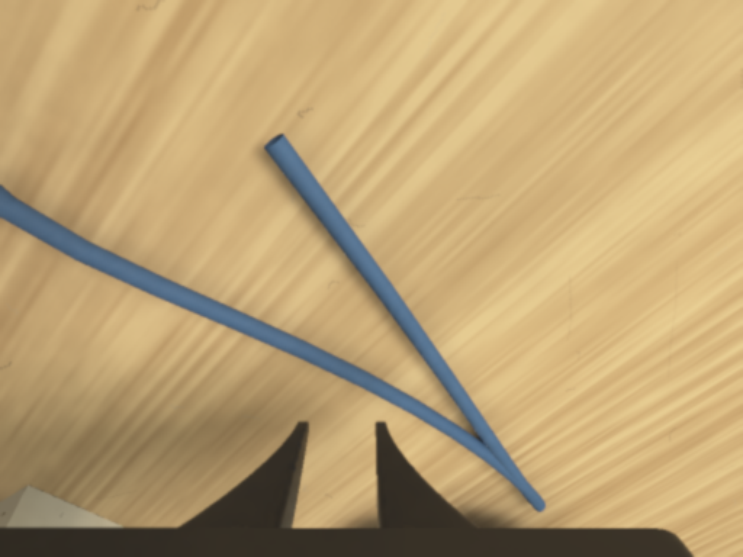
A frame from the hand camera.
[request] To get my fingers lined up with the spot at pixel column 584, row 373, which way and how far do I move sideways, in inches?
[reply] 4.2 in to the right.
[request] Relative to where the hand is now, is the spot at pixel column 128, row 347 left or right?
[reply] Left, that's it.
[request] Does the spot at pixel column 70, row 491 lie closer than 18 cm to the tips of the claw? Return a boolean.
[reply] True
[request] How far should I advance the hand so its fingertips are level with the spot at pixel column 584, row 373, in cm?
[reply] The spot at pixel column 584, row 373: 4.6 cm.
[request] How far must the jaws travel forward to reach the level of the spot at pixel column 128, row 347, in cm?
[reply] It's 1.1 cm.
